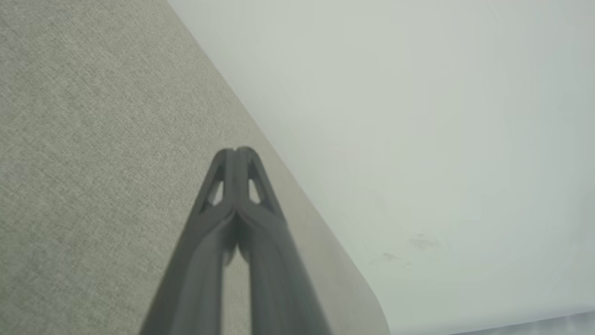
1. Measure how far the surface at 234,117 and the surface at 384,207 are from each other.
54.5 cm
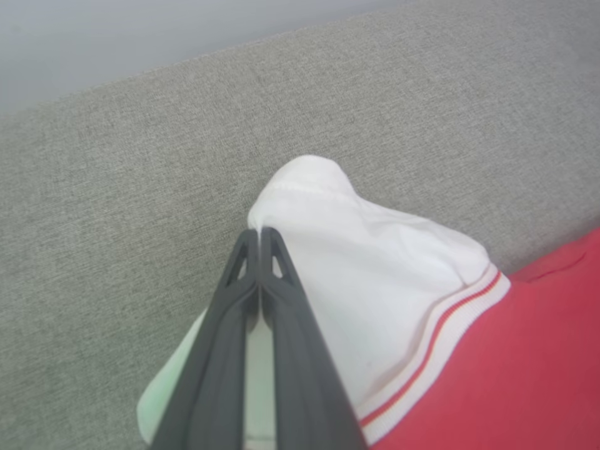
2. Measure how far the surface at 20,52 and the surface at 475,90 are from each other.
39.1 cm
